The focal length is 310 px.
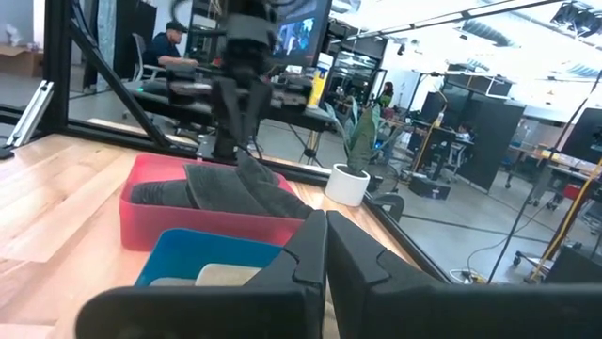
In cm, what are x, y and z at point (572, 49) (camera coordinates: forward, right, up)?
(386.4, 349.3, 155.4)

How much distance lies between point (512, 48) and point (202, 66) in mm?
5001

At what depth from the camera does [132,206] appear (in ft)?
1.115

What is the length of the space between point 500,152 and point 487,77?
1101 mm

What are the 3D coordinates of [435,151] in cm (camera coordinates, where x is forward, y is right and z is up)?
(371.4, 167.1, 24.4)

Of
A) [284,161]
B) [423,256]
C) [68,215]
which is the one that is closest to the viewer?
[68,215]

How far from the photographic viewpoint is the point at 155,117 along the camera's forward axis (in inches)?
39.58

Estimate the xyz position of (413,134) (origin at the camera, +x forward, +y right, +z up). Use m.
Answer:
(4.219, 1.583, 0.511)

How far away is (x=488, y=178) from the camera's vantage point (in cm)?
402.6

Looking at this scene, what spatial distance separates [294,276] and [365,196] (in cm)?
73.8

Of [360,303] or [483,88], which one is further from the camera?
[483,88]

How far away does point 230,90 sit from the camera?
365 mm

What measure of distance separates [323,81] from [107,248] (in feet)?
3.204

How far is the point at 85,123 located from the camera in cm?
70.5

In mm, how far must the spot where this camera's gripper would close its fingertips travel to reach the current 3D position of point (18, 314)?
309

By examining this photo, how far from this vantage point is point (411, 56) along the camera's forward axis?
4.520m

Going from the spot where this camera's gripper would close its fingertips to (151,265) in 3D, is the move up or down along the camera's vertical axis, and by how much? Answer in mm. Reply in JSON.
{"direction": "down", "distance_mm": 68}

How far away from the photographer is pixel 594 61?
382.4 centimetres

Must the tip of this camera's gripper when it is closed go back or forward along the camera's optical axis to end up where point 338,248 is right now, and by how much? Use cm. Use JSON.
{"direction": "back", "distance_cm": 2.4}

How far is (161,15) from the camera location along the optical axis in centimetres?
378.4

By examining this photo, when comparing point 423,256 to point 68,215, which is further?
point 423,256

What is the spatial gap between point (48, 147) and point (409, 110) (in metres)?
4.579

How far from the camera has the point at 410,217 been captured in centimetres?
320.8

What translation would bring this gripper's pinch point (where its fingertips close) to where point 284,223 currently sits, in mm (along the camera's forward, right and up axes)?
(275, -29, -47)

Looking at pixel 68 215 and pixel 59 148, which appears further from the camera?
pixel 59 148

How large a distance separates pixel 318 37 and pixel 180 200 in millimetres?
837

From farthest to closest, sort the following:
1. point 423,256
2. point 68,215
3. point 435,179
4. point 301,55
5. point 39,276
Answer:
point 435,179 > point 301,55 > point 423,256 > point 68,215 > point 39,276
